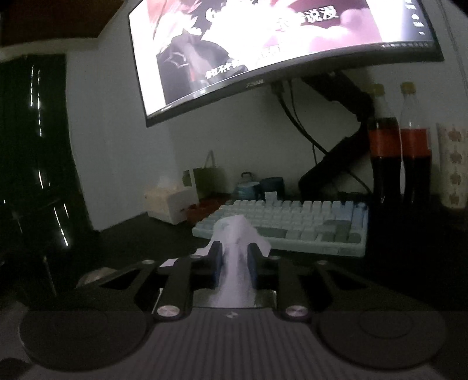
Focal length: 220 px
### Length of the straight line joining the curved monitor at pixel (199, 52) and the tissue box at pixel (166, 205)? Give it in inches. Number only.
13.7

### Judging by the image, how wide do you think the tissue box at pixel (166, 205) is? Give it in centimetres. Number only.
8.5

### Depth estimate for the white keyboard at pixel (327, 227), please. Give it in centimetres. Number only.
30.3

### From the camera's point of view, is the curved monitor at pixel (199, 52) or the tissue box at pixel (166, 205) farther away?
tissue box

